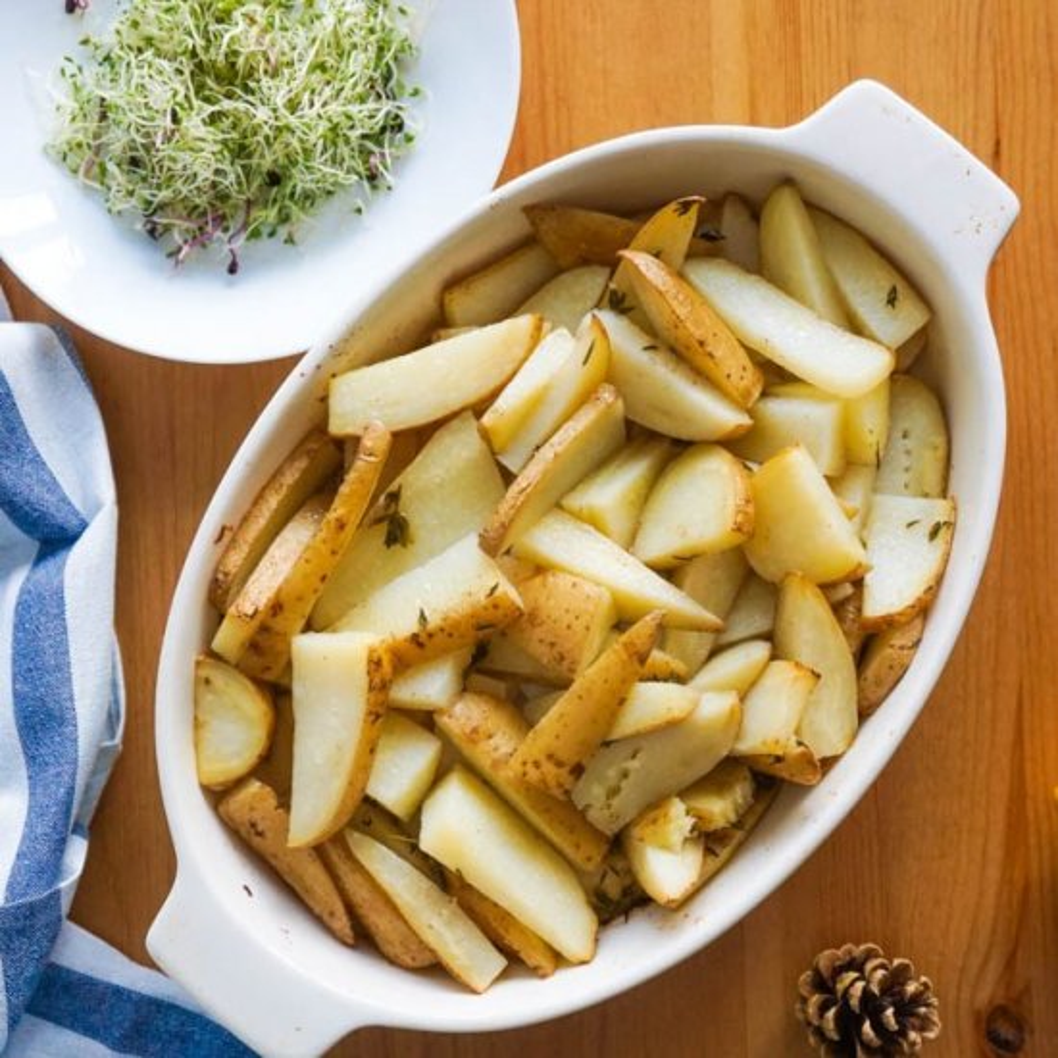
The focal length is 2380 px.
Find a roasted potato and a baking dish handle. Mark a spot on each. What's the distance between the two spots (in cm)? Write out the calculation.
Roasted potato: pixel (416, 516), depth ~ 70.2 cm
Baking dish handle: pixel (912, 172), depth ~ 68.5 cm
Offset in the image plane ~ 17.4 cm
Depth offset = 70.2 - 68.5 = 1.7 cm
Straight-line distance = sqrt(offset in the image plane**2 + depth offset**2) = sqrt(17.4**2 + 1.7**2) = 17.5 cm
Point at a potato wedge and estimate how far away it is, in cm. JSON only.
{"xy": [316, 560], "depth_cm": 68.4}
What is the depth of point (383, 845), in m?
0.709
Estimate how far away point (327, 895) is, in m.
0.709
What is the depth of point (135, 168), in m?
0.772
